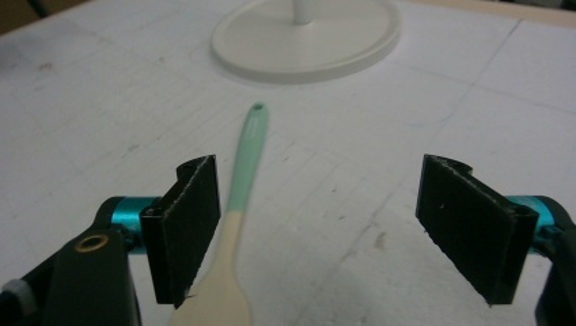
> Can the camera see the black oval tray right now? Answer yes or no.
No.
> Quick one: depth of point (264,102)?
Approx. 254 mm.
